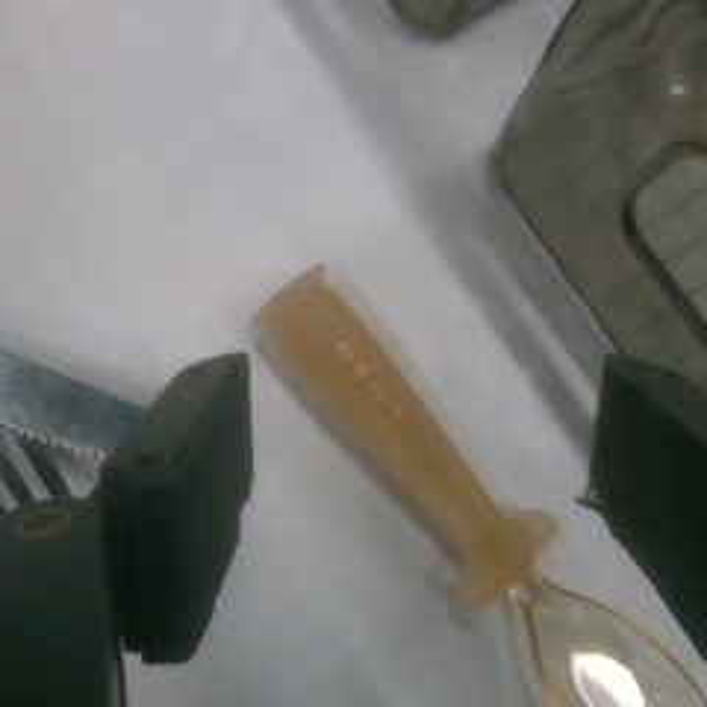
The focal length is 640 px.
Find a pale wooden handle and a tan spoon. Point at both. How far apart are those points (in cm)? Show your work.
Pale wooden handle: at (325, 343), depth ~ 14.2 cm
Tan spoon: at (602, 661), depth ~ 14.3 cm
Offset in the image plane ~ 9.5 cm
Depth offset = 14.3 - 14.2 = 0.1 cm
Total distance = sqrt(offset in the image plane**2 + depth offset**2) = sqrt(9.5**2 + 0.1**2) = 9.5 cm
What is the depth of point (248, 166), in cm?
15.7
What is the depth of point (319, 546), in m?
0.141
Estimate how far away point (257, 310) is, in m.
0.149
